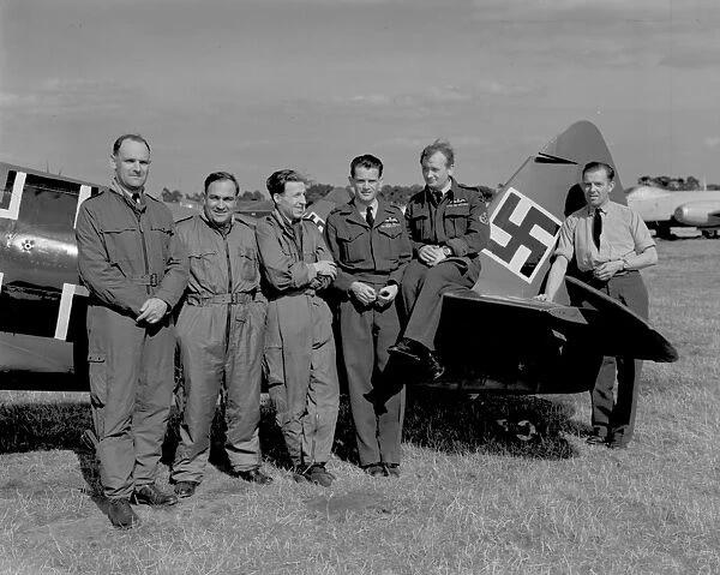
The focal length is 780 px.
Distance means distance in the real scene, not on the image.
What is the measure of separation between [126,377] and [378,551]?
5.33 ft

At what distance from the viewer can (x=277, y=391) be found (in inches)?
195

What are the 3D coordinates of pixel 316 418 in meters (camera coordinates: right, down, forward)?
(-0.28, 0.84, 5.05)

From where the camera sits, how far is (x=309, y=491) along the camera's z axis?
4.91 m

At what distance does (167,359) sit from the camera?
443cm

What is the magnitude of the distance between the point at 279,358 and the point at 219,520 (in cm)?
104

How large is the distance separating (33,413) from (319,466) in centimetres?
337

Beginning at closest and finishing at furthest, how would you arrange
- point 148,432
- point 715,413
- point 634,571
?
1. point 634,571
2. point 148,432
3. point 715,413

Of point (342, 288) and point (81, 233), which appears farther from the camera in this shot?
point (342, 288)

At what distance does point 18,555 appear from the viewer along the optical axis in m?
3.99

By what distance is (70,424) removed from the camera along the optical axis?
6.81 metres

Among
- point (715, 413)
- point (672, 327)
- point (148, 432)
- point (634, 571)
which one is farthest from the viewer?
point (672, 327)

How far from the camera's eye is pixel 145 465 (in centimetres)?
454

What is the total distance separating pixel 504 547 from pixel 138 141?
2942mm

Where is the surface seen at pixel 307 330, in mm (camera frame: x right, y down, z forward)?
(-328, 272, 4926)

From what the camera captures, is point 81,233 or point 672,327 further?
point 672,327

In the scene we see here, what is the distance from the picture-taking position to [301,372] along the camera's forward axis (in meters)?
4.93

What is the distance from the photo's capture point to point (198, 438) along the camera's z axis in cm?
479

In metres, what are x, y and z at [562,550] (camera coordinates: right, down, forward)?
(1.03, 1.34, 4.00)

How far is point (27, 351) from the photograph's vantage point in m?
4.87

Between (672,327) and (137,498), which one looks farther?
(672,327)

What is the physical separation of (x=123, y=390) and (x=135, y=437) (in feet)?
1.38

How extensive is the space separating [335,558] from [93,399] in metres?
1.55
